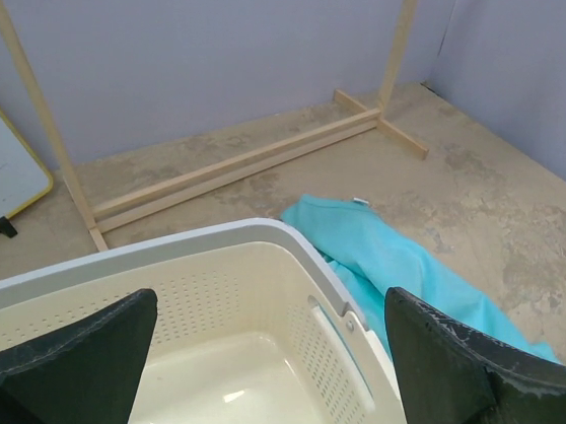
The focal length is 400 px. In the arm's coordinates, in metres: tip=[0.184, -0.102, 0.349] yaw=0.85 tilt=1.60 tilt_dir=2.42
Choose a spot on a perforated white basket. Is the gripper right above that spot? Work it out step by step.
Perforated white basket: pixel (268, 373)
Going straight down, the gripper lands: below the picture
Gap right in the picture ≈ 0.004 m
Gap up in the picture ≈ 0.117 m
Picture right, in the arm's axes = (cos(yaw), sin(yaw)) = (cos(0.85), sin(0.85)) = (0.660, 0.751)
Picture up, in the arm's axes = (-sin(yaw), cos(yaw)) = (-0.751, 0.660)
Move = gap right × picture right + gap up × picture up = 0.004 × (0.660, 0.751) + 0.117 × (-0.751, 0.660) = (-0.085, 0.080) m
Target = tip + move = (0.184, -0.102) + (-0.085, 0.080) = (0.099, -0.022) m
Length of the move = √((-0.085)² + 0.080²) = 0.117 m
Lined up (within 0.02 m)? 0.117 ≥ 0.02, so no
